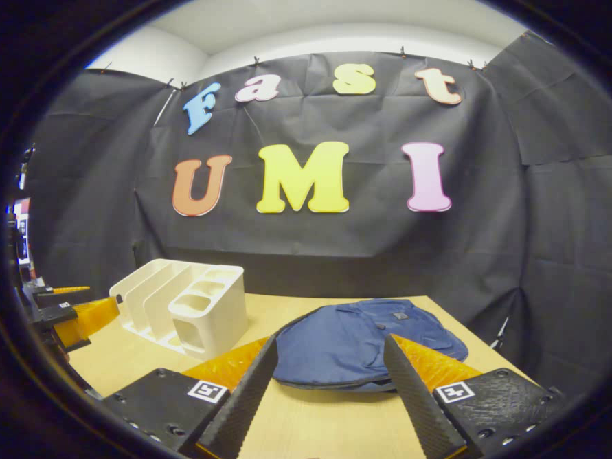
**Question:** Where along the depth axis is the point at (x=434, y=126), counting from the camera, in mm? Roughly is fine. Spell it out.
**Answer:** seven hundred four millimetres

**Question:** What's the camera's distance to the soft blue fabric schoolbag near (x=367, y=342), in mm? Roughly is fine. Spell it out.
**Answer:** three hundred twenty-five millimetres

**Question:** Where along the depth axis is the point at (x=231, y=363), counting from the camera, in mm? Roughly is fine. Spell it out.
**Answer:** ninety-four millimetres

**Question:** From this vantage point, how far off is the point at (x=360, y=214), in mm? Roughly is fine. Spell it out.
**Answer:** seven hundred seventy-two millimetres

